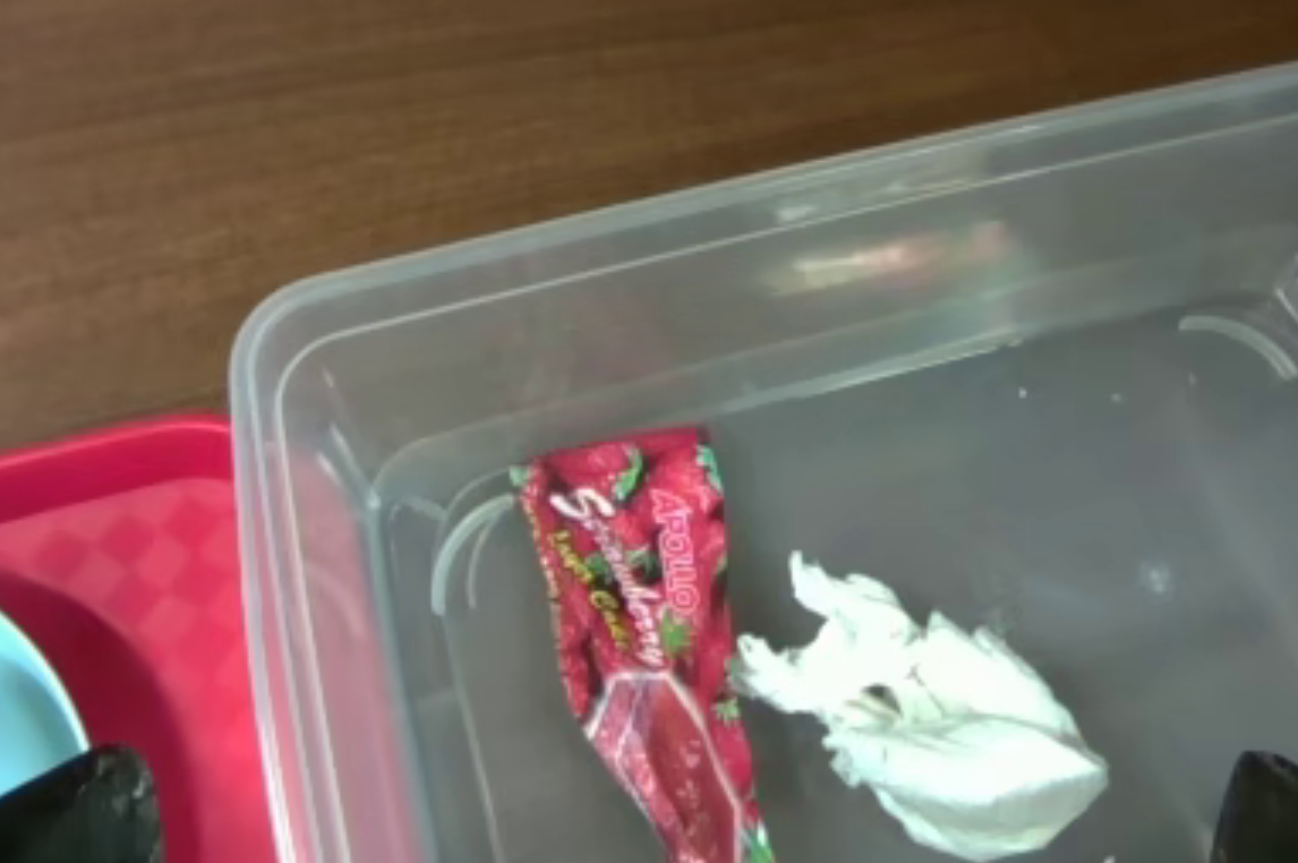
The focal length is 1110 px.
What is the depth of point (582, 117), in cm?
37.8
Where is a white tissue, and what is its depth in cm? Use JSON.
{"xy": [936, 708], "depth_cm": 26.7}
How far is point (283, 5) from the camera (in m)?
0.393
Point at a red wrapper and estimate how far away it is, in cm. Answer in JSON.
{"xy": [657, 654], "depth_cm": 28.4}
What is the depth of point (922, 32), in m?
0.404
